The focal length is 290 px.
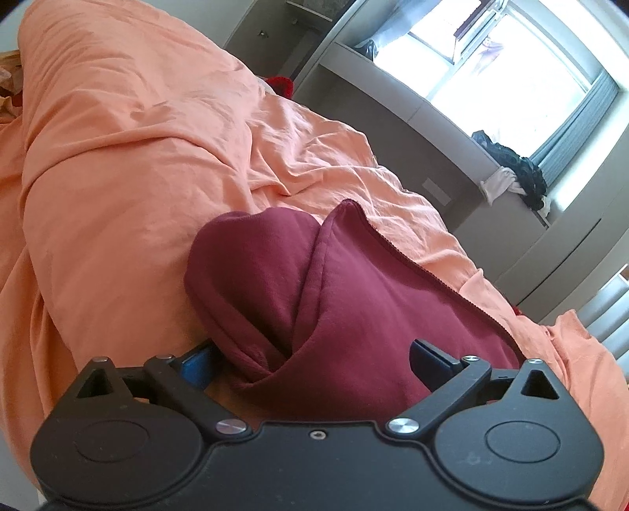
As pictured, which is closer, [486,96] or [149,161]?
[149,161]

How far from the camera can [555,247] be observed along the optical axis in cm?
152.8

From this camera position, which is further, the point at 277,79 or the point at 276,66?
the point at 276,66

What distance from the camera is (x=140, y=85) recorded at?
22.9 cm

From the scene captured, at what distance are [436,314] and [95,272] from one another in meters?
0.283

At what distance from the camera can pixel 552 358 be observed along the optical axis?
0.463 metres

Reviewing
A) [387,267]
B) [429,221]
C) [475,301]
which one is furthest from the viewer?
[429,221]

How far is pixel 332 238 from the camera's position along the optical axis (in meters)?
0.217

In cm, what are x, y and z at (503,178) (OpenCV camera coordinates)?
(110.9, -56.1, 146.1)

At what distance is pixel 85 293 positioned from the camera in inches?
4.89

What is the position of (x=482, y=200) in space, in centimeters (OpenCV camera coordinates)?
(102.7, -44.4, 161.4)

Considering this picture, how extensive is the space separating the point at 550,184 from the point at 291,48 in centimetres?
236.6

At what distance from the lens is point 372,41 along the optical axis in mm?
1498

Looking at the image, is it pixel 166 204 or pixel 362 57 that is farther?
pixel 362 57

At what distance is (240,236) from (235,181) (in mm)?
100

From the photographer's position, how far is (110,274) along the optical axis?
0.425 ft

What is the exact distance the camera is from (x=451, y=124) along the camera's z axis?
1496 millimetres

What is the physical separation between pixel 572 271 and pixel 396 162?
1.609 m

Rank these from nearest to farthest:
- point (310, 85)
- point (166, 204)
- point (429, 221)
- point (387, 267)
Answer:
point (166, 204), point (387, 267), point (429, 221), point (310, 85)

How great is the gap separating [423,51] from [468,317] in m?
2.506

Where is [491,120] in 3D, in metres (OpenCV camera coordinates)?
(1.514, -1.329, 2.013)

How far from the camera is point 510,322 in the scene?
0.492 m

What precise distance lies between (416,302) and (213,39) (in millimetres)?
1928
